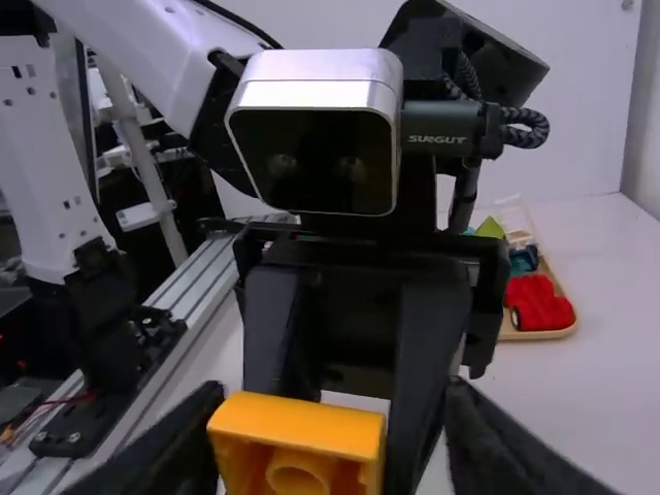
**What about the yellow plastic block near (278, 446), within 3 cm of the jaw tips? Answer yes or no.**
yes

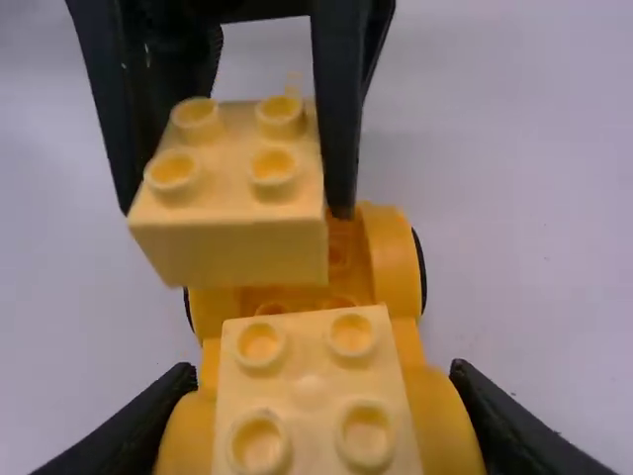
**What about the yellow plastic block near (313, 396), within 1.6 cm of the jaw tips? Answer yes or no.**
no

